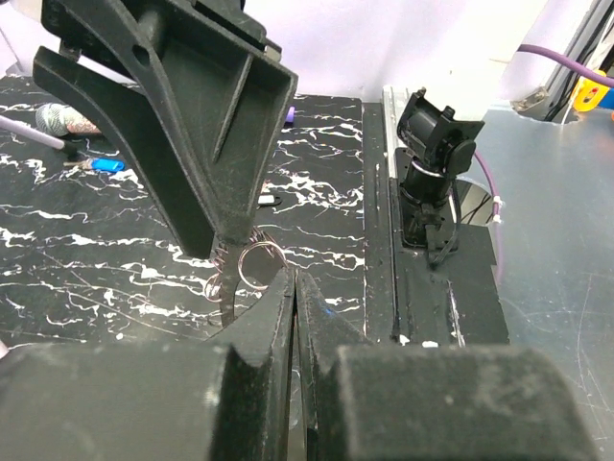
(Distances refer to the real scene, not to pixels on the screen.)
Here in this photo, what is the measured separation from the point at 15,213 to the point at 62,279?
5.73 inches

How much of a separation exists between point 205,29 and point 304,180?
40.6cm

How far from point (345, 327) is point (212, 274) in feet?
1.22

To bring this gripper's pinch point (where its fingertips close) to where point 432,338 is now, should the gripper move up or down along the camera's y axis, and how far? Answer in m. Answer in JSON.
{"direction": "down", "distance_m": 0.094}

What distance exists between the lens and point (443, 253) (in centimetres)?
45.7

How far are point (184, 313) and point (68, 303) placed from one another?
0.431 ft

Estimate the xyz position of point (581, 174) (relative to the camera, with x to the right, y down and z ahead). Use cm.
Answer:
(44.0, -9.2, 58.0)

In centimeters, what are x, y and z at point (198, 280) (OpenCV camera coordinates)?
(-11.8, 5.5, 43.7)

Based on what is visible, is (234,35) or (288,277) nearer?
(288,277)

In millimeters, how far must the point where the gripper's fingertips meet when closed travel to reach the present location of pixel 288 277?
20

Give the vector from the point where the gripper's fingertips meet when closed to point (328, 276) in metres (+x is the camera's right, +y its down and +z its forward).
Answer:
(0.036, 0.032, 0.297)

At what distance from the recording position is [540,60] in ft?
2.13

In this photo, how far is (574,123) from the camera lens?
67.0 centimetres

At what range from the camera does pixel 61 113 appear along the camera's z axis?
0.58m

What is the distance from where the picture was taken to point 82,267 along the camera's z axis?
444 millimetres

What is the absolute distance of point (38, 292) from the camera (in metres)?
0.42

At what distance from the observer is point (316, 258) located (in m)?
0.46

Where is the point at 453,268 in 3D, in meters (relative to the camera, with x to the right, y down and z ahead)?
(0.188, 0.043, 0.458)

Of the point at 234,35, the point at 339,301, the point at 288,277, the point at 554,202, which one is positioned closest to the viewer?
the point at 288,277

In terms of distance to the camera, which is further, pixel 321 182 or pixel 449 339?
pixel 321 182

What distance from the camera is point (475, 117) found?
1.348 ft

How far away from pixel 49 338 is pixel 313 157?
0.41 meters

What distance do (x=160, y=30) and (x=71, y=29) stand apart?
52 millimetres

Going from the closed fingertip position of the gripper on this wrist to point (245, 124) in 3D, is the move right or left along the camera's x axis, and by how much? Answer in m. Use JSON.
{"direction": "left", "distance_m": 0.023}

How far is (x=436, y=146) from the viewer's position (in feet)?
1.38

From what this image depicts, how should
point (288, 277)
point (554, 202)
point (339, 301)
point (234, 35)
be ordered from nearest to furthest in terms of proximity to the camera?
1. point (288, 277)
2. point (234, 35)
3. point (339, 301)
4. point (554, 202)

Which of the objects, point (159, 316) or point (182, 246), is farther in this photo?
point (159, 316)
